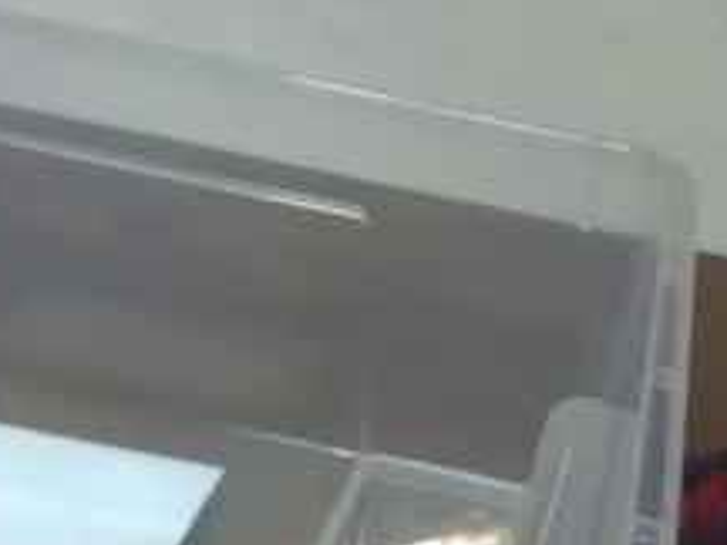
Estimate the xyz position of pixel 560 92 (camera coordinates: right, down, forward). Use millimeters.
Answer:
(106, -96, 584)

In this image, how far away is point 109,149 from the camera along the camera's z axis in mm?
372

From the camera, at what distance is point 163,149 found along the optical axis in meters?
0.368

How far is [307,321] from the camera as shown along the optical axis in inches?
14.82

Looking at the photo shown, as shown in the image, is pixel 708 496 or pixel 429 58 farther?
pixel 429 58

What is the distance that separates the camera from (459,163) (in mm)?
342

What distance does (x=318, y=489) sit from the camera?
377mm

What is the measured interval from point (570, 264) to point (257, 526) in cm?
13.1

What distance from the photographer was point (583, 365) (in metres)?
0.356

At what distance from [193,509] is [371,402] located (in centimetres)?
6.8

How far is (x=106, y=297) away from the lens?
0.393 meters

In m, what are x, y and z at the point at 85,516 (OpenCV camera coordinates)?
(-0.084, 0.076, 0.357)

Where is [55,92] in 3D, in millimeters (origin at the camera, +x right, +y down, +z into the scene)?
(-92, -55, 373)

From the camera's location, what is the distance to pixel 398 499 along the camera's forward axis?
376mm

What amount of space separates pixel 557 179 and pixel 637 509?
177mm

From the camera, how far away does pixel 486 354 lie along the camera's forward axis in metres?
0.364

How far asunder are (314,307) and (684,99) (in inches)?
11.27

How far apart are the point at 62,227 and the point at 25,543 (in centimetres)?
10.3

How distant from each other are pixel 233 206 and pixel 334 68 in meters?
0.266
